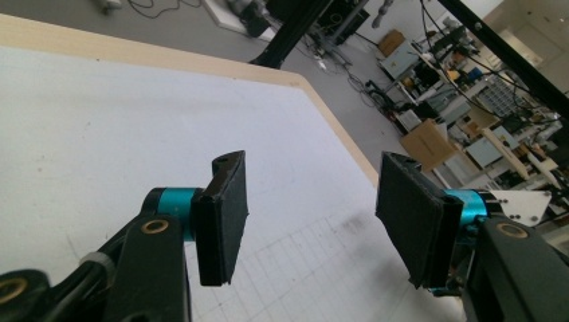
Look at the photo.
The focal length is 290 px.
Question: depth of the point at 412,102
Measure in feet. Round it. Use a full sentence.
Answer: The camera sees the point at 412,102 at a depth of 12ft.

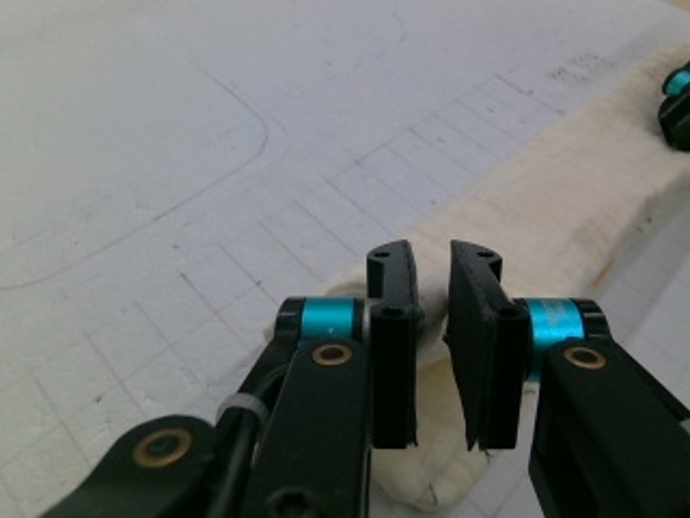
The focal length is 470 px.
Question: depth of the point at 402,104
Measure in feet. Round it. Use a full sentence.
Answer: The camera sees the point at 402,104 at a depth of 1ft.

